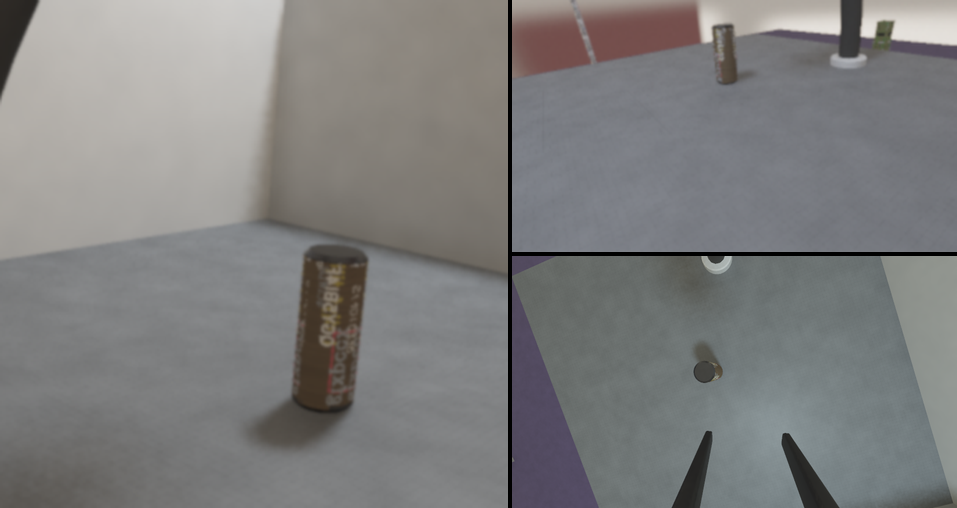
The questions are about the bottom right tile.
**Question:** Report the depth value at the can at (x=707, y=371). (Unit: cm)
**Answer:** Approximately 40.0 centimetres

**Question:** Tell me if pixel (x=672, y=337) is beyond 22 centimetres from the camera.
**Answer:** Yes

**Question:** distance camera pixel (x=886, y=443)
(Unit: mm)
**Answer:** Approximately 510 millimetres

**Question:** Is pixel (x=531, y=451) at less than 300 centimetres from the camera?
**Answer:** Yes

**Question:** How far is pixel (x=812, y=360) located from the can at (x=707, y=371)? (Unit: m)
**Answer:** Approximately 0.321 metres

